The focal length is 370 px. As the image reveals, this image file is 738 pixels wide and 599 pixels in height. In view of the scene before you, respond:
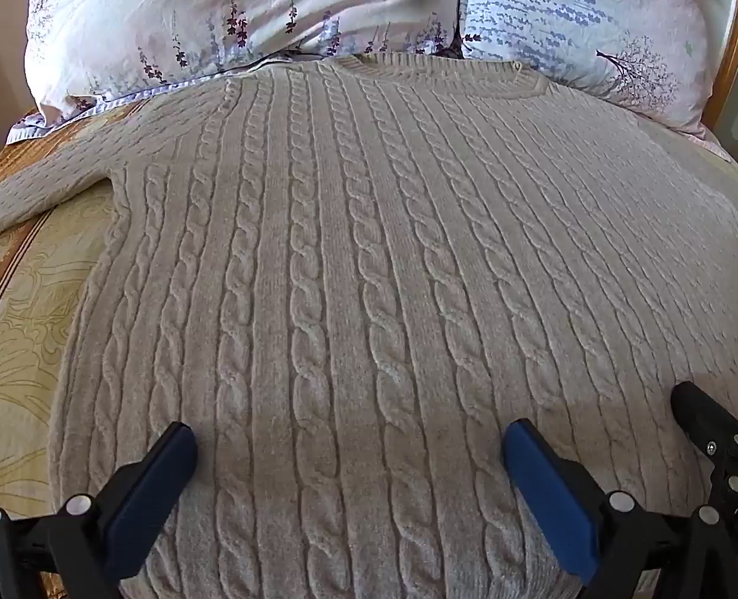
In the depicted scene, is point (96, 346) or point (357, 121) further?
point (357, 121)

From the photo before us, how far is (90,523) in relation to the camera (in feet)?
0.166

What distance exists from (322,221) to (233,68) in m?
0.281

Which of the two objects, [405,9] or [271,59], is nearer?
[405,9]

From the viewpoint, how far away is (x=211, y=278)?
0.457 feet

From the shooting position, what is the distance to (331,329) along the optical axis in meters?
0.126

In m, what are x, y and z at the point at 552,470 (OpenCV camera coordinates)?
(0.045, 0.041, 0.075)

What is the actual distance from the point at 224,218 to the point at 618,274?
188mm

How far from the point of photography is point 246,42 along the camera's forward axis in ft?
0.934

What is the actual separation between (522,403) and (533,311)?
0.119 feet

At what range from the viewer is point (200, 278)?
139mm

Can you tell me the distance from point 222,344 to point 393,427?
0.213 ft

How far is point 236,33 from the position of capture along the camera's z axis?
0.273 meters

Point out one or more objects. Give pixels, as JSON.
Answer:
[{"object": "bed", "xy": [12, 317]}]

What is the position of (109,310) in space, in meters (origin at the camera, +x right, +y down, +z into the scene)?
(-0.108, 0.003, 0.126)

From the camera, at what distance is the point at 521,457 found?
0.293 ft

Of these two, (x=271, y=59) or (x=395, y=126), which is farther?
(x=271, y=59)

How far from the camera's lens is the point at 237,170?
0.605 ft
